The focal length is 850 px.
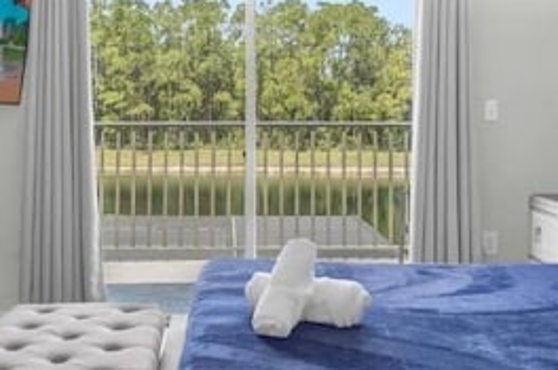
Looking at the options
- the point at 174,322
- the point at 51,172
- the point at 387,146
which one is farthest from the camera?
the point at 387,146

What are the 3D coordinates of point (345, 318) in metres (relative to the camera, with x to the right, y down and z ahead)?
(0.18, 0.37, 2.43)

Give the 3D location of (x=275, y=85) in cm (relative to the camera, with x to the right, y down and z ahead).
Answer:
(-2, -59, 497)

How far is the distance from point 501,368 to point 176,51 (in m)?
3.31

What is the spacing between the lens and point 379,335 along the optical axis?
237 centimetres

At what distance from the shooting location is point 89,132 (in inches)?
180

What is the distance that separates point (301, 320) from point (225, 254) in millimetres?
2939

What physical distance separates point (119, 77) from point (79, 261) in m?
1.12

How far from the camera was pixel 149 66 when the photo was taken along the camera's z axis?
5.02m

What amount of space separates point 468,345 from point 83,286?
2811 mm

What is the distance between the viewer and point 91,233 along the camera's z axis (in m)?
4.62

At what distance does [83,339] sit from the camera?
2.67 metres

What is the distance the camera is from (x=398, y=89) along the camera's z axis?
16.8ft

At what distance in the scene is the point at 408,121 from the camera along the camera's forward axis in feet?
16.9

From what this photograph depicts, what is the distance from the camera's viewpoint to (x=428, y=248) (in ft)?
15.4

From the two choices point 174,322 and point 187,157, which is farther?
point 187,157

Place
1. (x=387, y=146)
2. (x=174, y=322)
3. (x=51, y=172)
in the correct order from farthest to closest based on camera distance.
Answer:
(x=387, y=146) > (x=51, y=172) > (x=174, y=322)

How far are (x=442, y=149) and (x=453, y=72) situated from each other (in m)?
0.42

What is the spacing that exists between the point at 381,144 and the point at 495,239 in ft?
3.12

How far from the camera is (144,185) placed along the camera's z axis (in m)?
5.56

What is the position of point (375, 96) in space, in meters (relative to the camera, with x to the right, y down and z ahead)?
(0.59, -0.55, 5.18)
